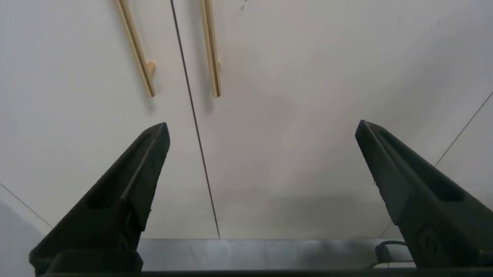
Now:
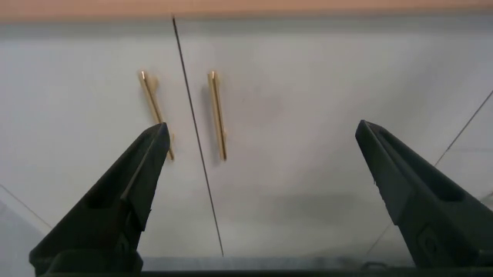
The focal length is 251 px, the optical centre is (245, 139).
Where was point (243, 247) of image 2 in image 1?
[242, 225]
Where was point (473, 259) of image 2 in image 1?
on the gripper
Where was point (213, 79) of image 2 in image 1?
out of view
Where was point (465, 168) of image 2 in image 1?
out of view
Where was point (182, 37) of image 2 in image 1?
out of view
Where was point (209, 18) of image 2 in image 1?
out of view
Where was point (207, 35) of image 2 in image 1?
out of view
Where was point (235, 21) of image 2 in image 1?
out of view
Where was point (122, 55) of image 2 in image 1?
out of view
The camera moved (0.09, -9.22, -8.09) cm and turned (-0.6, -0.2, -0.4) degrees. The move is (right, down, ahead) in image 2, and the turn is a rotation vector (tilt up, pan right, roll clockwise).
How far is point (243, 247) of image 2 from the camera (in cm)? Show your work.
Match in image 1: (242, 225)
Lens distortion: small
With the camera's turn undone = (242, 225) rotated by (0.6, 0.2, 0.4) degrees = (242, 222)
Shift in y = 222 - 247 = -25 px
Pixels from centre = 222 - 139 = 83 px
Depth = (focal length · move down - pixels from centre · move ahead) / shift = (251 · (-9.22) - 83 · (-8.09)) / (-25) = (-2314.22 - (-671.47)) / (-25) = -1642.75 / (-25) = 65.7 cm
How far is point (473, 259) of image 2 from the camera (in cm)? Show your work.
Match in image 1: it moves with the camera, so can't triangulate
Depth by eye ≈ 6.1 cm
